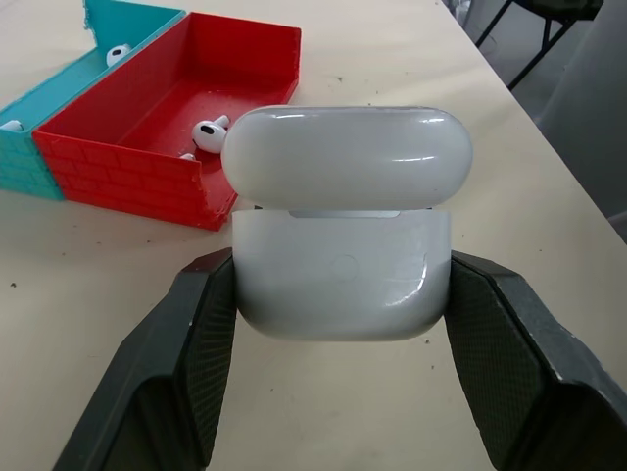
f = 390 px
Checking: how far is the glossy white case at (340, 235) from my camera right now? (Unit: inches) Tell me briefly. If something is missing from the image, reply unknown. Estimated at 3.4 inches.
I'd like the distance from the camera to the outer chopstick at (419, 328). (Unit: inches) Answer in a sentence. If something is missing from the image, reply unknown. unknown
